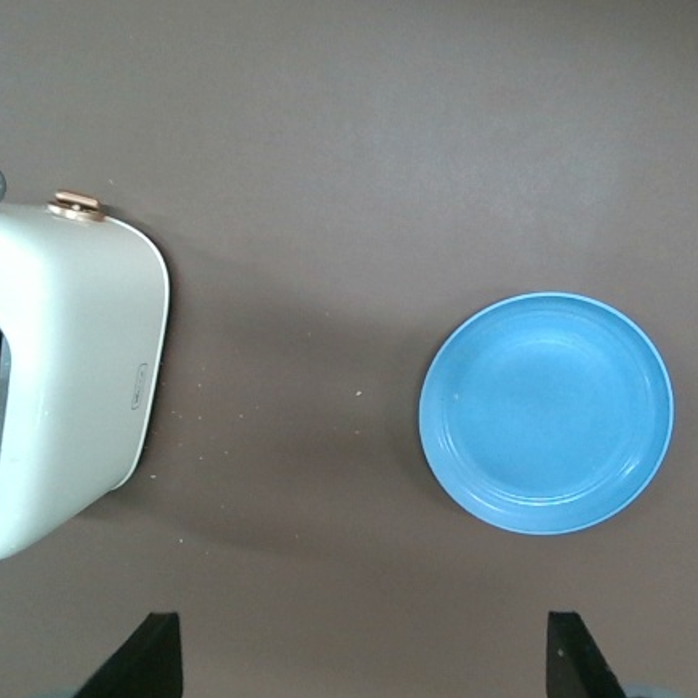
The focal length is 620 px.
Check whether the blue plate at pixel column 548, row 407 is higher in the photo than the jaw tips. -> Yes.
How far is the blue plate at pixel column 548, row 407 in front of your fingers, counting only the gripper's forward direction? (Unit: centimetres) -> About 34.4 centimetres.
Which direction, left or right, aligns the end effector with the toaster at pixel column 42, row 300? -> Left, that's it.
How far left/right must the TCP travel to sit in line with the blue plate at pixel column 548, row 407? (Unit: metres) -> 0.126 metres to the right, approximately.
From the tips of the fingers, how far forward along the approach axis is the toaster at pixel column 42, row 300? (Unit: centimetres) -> 19.8 centimetres forward.
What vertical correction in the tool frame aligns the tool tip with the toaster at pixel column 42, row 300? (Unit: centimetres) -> It's 9.7 centimetres up in the gripper's frame.
